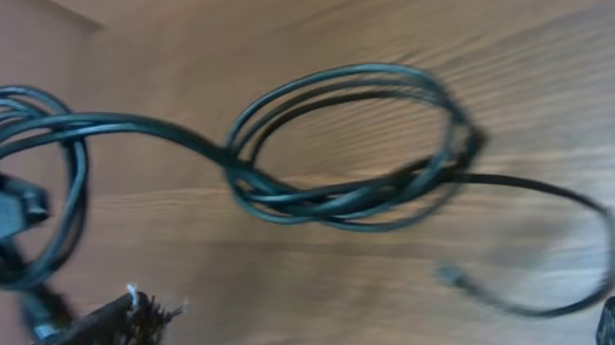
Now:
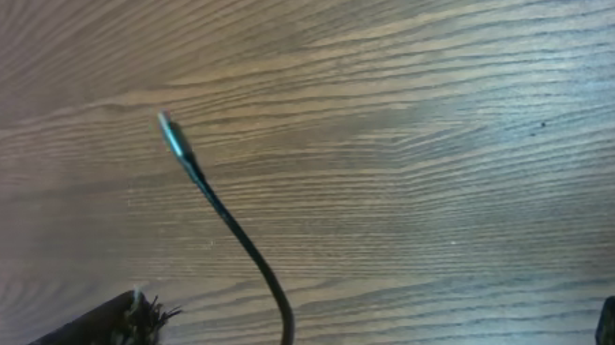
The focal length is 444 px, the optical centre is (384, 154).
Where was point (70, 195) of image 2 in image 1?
[242, 249]
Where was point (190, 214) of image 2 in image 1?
[343, 282]
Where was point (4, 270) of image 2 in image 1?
[170, 302]
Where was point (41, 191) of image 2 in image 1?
[220, 241]
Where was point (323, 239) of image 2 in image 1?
[462, 326]
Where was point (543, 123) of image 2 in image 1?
out of view
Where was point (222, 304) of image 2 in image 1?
out of view
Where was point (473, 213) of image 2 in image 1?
hidden
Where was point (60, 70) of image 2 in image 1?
[262, 150]
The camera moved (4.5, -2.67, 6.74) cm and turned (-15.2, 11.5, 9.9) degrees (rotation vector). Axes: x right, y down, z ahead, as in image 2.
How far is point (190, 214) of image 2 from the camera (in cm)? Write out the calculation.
Match in image 1: (343, 282)
Lens distortion: small
Without the rotation = (343, 282) rotated by (15.2, -11.5, -9.9) degrees = (267, 176)
Shift in x = 267 - 190 = 77 px
Pixels from centre = 267 - 384 = -117 px
Depth = (focal length · move right - pixels from centre · move ahead) / shift = (444 · 4.5 - (-117) · 6.74) / 77 = (1998 - (-788.58)) / 77 = 2786.58 / 77 = 36.2 cm
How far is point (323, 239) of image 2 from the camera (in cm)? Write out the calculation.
Match in image 1: (462, 326)
Lens distortion: small
Without the rotation = (462, 326) rotated by (15.2, -11.5, -9.9) degrees = (386, 192)
Shift in x = 386 - 323 = 63 px
Pixels from centre = 386 - 384 = 2 px
Depth = (focal length · move right - pixels from centre · move ahead) / shift = (444 · 4.5 - 2 · 6.74) / 63 = (1998 - 13.48) / 63 = 1984.52 / 63 = 31.5 cm
